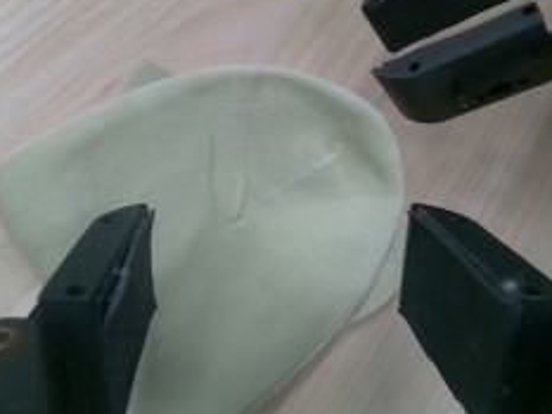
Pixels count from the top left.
Comparing the spot at (129, 166) and the spot at (105, 79), the smaller distance from the camera belongs to the spot at (129, 166).
The camera sees the spot at (13, 31) at a depth of 16.7 cm.
When the spot at (316, 405) and the spot at (446, 128) are compared by distance to the camera, the closer is the spot at (316, 405).
